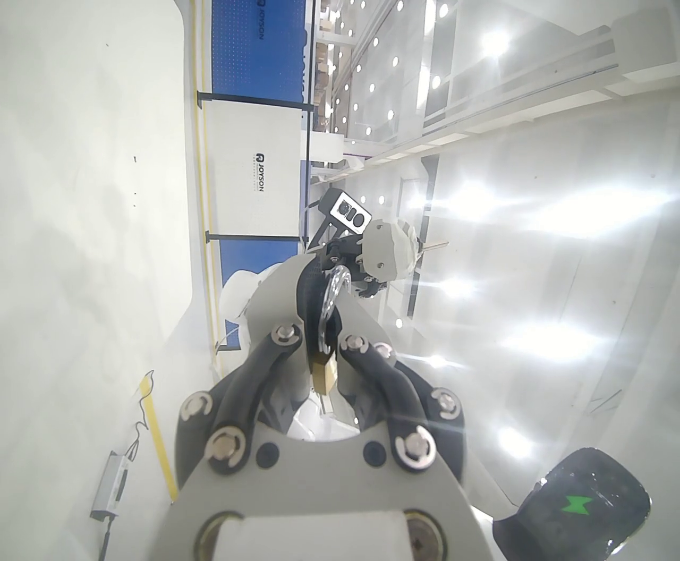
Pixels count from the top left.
A string stretched from the spot at pixel column 175, row 246 to the spot at pixel column 281, row 186 would measure 2.63 m.
The spot at pixel column 162, row 238 and the spot at pixel column 516, row 536 are 0.87 m apart.
Along the camera's viewing axis, the spot at pixel column 175, row 246 is 0.51 m out.
The spot at pixel column 167, row 501 lies at roughly 1.80 m from the camera.
The real-world distance between the spot at pixel column 187, row 388 and the spot at pixel column 227, row 214 is approximately 1.87 m.
From the lens, the spot at pixel column 516, row 536 is about 0.44 m away.
